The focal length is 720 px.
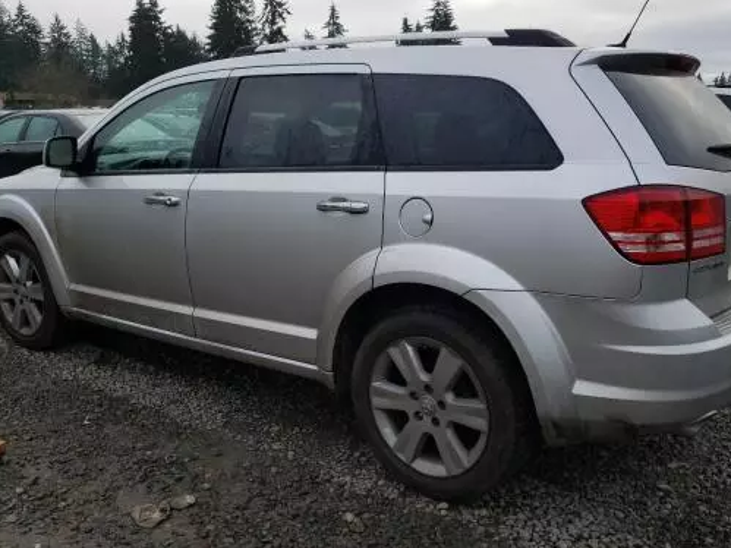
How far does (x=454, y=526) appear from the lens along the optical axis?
2.73 m

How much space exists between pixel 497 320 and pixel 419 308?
36cm

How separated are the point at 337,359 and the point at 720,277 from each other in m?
1.54

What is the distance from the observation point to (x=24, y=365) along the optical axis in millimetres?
4448

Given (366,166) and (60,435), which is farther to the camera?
(60,435)

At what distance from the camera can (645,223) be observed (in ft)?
7.60

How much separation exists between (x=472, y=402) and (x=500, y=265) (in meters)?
0.54

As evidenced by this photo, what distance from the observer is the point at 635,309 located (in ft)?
7.66

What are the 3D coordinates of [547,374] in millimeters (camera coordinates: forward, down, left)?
(2479, 346, -628)

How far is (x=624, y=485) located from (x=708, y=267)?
3.51ft

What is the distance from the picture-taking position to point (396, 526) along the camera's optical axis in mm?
2741

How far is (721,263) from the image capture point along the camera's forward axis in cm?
251

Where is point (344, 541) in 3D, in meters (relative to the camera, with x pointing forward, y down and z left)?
(2.65, 0.97, 0.07)

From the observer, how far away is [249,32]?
2765 inches

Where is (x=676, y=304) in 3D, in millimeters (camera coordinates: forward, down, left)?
(2358, 99, -1028)

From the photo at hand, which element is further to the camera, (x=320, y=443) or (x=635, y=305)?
(x=320, y=443)

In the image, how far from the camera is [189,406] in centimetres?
384

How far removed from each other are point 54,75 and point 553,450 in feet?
227

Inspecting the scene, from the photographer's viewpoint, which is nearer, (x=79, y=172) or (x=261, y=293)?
(x=261, y=293)

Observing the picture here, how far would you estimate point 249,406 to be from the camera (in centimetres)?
384

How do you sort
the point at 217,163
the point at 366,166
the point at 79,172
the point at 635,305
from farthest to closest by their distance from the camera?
the point at 79,172, the point at 217,163, the point at 366,166, the point at 635,305

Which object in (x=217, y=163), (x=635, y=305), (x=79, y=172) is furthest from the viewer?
(x=79, y=172)

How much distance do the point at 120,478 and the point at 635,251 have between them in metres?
2.27
